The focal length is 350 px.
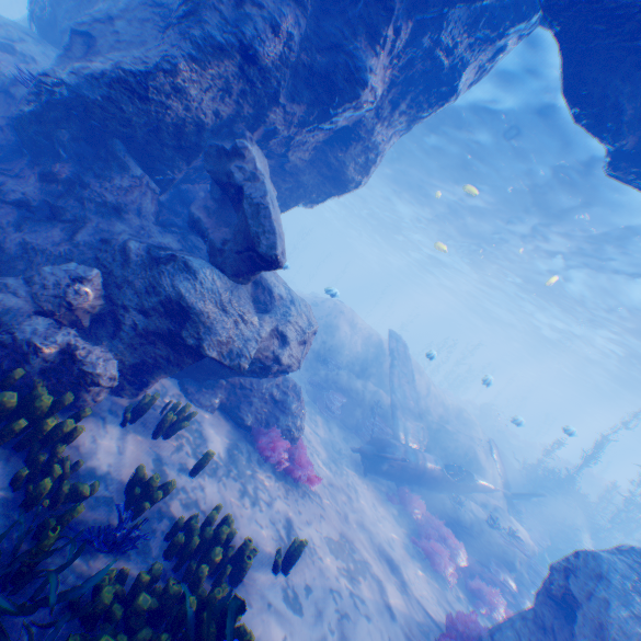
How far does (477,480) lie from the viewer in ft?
50.7

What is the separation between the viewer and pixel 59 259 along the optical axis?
5824 mm

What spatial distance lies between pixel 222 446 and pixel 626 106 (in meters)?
9.95

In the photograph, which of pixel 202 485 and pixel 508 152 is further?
pixel 508 152

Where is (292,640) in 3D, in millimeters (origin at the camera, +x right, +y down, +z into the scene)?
(-398, 4377, 4821)

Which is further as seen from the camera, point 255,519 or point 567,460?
point 567,460

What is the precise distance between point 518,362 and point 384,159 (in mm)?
59254

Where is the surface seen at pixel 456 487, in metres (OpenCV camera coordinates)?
(5.58, 6.88, 14.72)

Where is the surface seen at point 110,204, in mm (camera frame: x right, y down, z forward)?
(-4050, -2230, 6593)

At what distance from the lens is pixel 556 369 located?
50750mm

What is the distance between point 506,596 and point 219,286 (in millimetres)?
13098

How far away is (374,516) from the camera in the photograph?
417 inches

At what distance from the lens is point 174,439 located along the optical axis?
651 centimetres

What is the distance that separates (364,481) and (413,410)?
18.0 feet

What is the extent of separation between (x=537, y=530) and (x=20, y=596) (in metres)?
21.8

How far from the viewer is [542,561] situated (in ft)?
54.3

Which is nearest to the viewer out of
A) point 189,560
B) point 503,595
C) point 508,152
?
point 189,560

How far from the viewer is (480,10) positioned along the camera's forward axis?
23.1 feet

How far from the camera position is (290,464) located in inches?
315

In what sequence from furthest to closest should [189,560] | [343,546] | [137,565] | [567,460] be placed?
1. [567,460]
2. [343,546]
3. [189,560]
4. [137,565]

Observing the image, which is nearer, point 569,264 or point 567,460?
point 569,264

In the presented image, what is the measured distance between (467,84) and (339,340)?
12508 mm

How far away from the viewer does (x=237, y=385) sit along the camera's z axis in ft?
27.5
